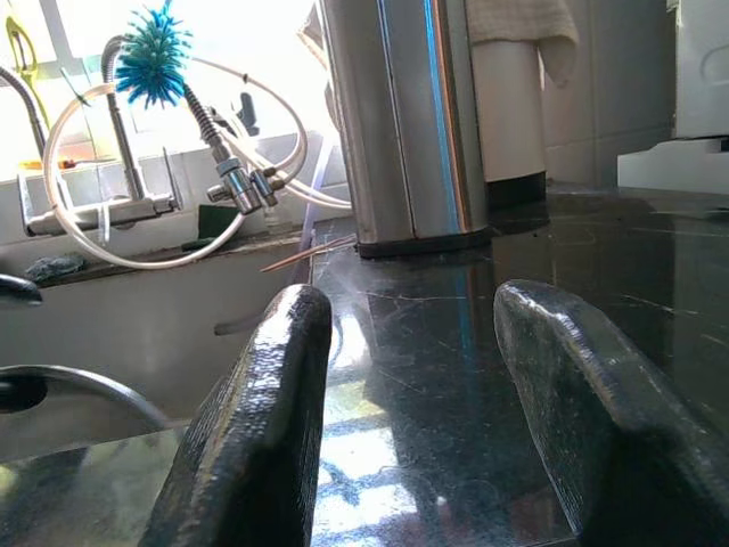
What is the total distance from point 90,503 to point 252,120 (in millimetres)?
562

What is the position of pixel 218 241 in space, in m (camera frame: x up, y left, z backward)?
(0.032, 0.183, -0.573)

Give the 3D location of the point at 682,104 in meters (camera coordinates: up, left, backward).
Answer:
(0.175, -0.346, -0.491)

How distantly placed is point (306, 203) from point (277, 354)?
52.4 cm

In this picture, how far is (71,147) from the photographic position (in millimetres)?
595

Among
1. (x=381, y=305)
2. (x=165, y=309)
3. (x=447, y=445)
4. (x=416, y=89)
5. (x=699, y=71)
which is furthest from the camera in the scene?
(x=165, y=309)

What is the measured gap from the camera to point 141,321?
0.592m

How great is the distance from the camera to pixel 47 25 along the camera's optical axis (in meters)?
0.589

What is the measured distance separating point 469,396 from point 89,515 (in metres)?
0.129

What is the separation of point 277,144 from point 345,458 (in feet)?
1.764

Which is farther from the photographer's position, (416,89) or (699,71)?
(699,71)

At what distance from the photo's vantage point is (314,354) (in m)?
0.075

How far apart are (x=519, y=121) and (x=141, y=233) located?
493 mm

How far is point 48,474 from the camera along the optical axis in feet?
0.535

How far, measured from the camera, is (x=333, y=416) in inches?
6.70

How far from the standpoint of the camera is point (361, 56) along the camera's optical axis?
35.4 cm

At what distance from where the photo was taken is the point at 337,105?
0.382m

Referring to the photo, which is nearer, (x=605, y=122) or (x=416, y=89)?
(x=416, y=89)

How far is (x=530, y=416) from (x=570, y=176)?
670mm

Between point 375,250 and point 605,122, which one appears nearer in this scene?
point 375,250

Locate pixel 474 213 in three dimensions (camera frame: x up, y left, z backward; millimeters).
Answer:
(43, -91, -374)

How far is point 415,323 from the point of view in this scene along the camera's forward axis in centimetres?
24.3

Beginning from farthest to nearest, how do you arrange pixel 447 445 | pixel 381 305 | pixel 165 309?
pixel 165 309 → pixel 381 305 → pixel 447 445
